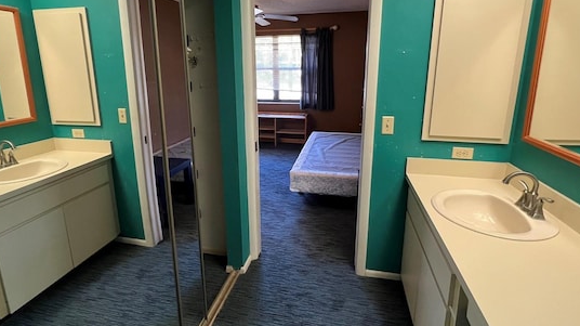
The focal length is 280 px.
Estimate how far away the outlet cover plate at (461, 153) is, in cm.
173.3
